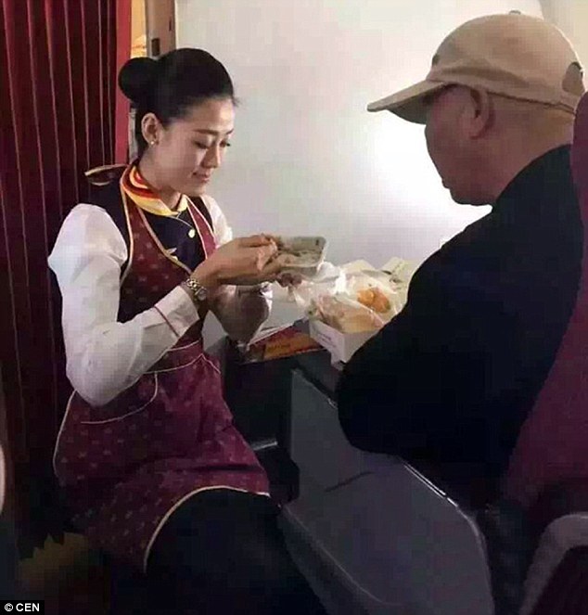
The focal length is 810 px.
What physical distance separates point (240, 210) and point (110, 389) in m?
0.72

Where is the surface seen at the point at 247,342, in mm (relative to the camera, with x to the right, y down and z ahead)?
(-95, 71, 1641)

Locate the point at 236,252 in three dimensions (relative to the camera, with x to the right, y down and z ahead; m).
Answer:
(-0.09, -0.09, 1.28)

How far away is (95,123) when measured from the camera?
1.51 m

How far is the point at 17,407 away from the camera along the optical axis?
1533mm

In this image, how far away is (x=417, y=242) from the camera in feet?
7.09

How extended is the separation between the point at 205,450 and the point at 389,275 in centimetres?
58

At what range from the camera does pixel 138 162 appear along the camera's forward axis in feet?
4.61

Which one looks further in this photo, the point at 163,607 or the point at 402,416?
the point at 163,607

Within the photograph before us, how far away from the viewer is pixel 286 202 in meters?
1.92

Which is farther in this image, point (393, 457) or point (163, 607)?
point (163, 607)

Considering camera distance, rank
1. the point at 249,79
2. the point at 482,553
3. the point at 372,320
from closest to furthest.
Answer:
the point at 482,553
the point at 372,320
the point at 249,79

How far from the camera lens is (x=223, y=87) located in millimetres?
1346

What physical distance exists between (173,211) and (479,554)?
31.0 inches

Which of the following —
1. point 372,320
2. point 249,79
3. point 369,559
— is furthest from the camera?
point 249,79

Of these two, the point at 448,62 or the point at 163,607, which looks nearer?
the point at 448,62

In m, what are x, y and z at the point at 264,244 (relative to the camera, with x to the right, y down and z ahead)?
(-0.05, -0.10, 1.31)

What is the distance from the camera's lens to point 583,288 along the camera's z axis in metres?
0.84

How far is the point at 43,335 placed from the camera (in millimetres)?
1536

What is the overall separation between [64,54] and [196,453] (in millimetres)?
733

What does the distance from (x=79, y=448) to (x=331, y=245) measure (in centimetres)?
89

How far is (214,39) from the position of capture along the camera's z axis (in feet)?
5.68

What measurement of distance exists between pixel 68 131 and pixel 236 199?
1.59 feet
